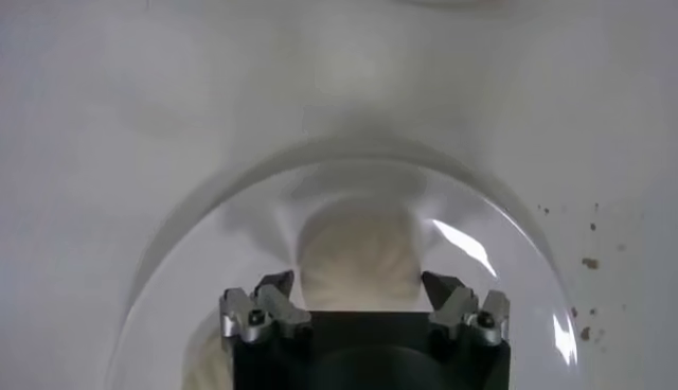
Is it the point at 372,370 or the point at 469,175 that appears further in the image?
the point at 469,175

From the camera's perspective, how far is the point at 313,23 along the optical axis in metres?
0.250

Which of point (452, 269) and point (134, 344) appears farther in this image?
point (452, 269)

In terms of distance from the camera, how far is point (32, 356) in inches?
8.66

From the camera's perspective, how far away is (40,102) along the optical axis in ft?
0.733

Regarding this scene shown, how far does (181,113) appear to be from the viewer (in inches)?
9.29

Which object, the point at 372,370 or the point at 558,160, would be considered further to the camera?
the point at 558,160

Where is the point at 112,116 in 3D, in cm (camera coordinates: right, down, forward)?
(-15.2, -5.5, 23.0)

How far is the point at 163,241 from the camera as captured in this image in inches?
9.17

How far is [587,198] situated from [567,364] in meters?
0.129

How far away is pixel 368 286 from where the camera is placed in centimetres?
24.8

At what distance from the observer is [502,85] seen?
27.2 cm

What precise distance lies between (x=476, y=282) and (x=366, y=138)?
0.133 meters

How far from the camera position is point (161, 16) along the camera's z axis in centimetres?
23.5

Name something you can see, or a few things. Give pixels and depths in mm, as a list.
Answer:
- bun [357, 258]: 239 mm

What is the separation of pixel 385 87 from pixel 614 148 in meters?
0.199

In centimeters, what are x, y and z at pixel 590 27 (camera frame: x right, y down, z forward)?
(20.2, -14.0, 28.4)

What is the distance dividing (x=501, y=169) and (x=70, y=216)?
0.998 ft
